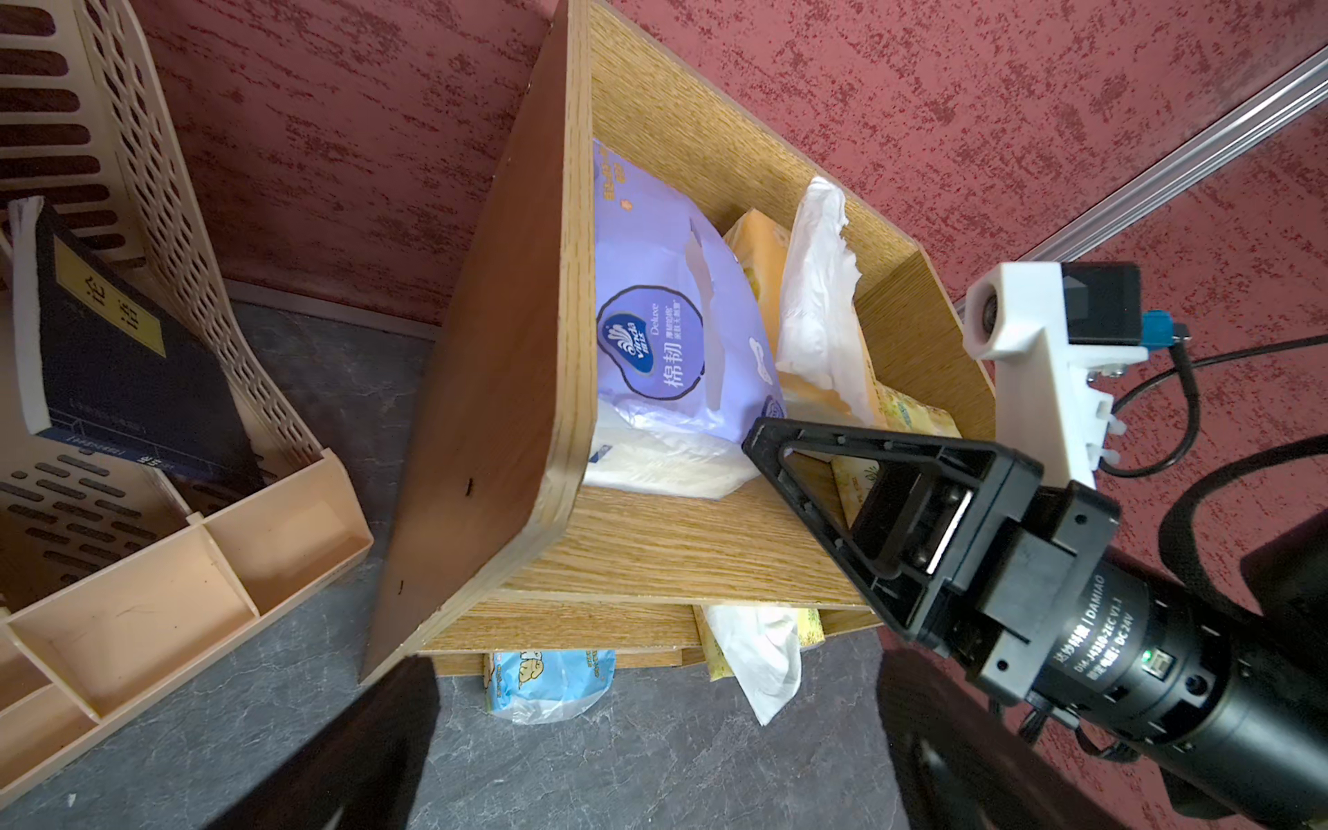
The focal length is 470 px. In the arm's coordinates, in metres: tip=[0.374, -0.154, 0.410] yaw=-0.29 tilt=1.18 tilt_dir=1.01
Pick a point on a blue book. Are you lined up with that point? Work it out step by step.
Blue book: at (122, 384)
Going straight down, the gripper lands at: (378, 749)
Error right in the picture ≈ -0.210 m
Error up in the picture ≈ 0.163 m
Picture right, in the arm's axes = (cos(yaw), sin(yaw)) = (cos(-0.29), sin(-0.29)) = (0.958, -0.286)
Picture up, in the arm's axes = (-sin(yaw), cos(yaw)) = (0.286, 0.958)
Move = error right · picture right + error up · picture up = -0.210 · (0.958, -0.286) + 0.163 · (0.286, 0.958) = (-0.155, 0.216) m
New position = tip + move = (0.374, -0.154) + (-0.155, 0.216) = (0.219, 0.062) m
Length of the move = √((-0.155)² + 0.216²) = 0.266 m
Lined up (within 0.02 m)? 0.266 ≥ 0.02, so no
